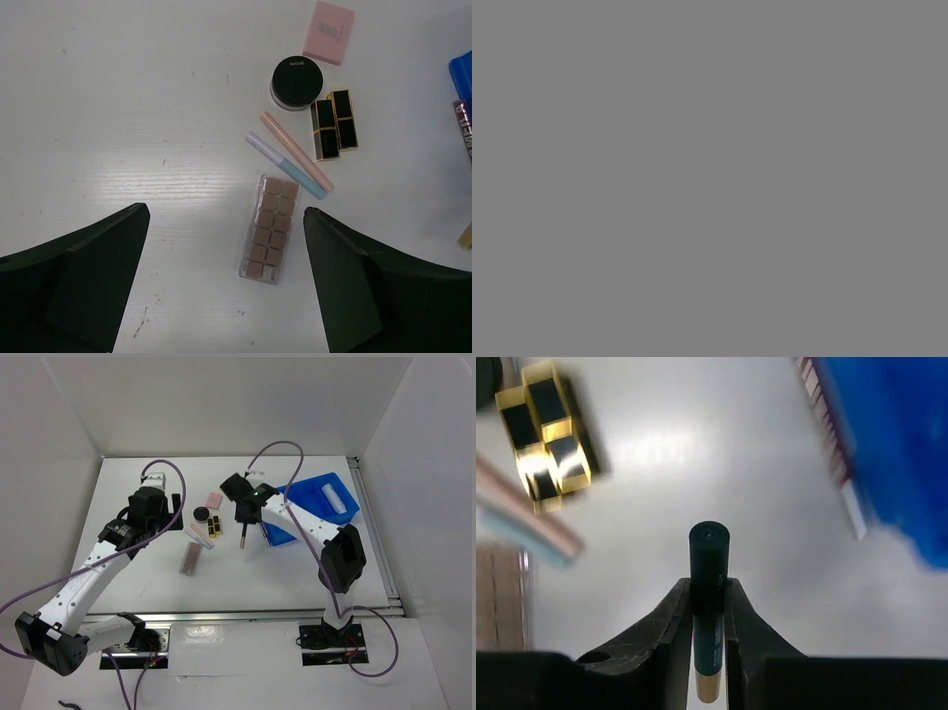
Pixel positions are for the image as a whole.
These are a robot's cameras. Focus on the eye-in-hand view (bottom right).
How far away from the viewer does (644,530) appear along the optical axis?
28.4 cm

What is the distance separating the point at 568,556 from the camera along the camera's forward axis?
29.1 cm

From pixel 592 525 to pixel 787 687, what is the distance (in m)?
0.272

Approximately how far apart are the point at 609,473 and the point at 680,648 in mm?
201

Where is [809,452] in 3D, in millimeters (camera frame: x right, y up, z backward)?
(67, 56, -260)

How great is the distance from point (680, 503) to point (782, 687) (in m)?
0.249

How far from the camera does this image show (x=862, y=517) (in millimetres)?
267

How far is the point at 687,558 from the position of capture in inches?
11.27

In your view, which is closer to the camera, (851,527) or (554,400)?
(554,400)

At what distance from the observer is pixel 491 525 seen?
29.2cm

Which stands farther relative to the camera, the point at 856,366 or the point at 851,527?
the point at 851,527

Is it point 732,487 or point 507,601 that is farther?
point 507,601

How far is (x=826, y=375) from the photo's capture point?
0.780ft

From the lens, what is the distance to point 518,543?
0.954 ft

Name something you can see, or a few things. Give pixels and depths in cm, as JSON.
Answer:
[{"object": "dark red pencil", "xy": [828, 436], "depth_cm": 25.6}]

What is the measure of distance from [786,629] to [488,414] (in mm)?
269

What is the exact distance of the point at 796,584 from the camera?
28.3 cm

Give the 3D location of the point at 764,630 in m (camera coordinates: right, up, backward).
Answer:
(0.013, -0.024, -0.093)
